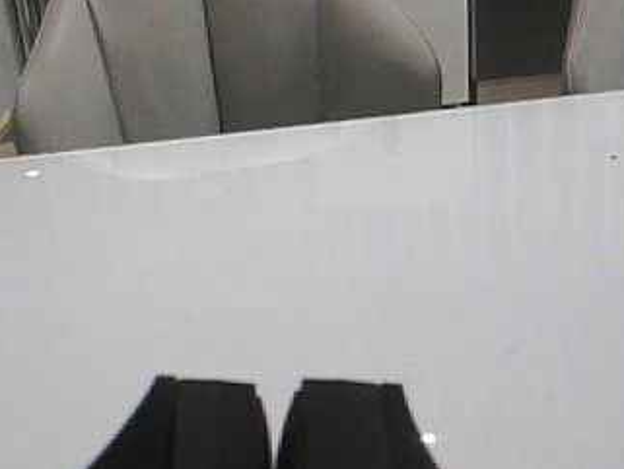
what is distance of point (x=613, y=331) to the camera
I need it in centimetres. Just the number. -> 50.5
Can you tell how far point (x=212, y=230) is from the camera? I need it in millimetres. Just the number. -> 687
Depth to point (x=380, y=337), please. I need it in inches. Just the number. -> 20.4
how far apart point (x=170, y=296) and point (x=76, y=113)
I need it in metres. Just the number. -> 0.546
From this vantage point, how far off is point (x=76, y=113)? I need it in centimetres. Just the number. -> 107.7
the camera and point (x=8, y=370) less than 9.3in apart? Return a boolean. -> false
